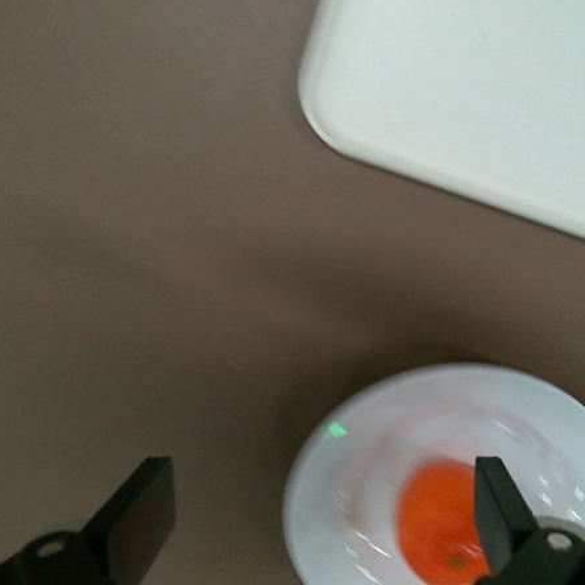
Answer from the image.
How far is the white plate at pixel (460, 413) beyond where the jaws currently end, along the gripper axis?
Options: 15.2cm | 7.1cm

15.2cm

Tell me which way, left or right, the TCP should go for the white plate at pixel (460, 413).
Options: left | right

right

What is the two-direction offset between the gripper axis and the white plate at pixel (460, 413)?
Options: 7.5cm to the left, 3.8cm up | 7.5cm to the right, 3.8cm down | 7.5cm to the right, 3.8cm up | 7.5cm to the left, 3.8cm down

7.5cm to the right, 3.8cm down

